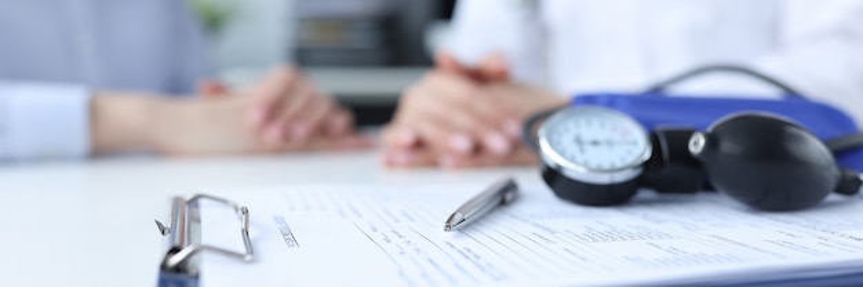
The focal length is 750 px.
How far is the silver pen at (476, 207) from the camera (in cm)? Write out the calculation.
Opposite edges: (444, 223), (518, 186)
True span parallel to the image plane ≈ 3.9 cm
Span in pixels = √((518 - 444)² + (223 - 186)²) = 83 px
Depth = focal length × true span / span in pixels = 750 × 3.9 / 83 = 35.2 cm
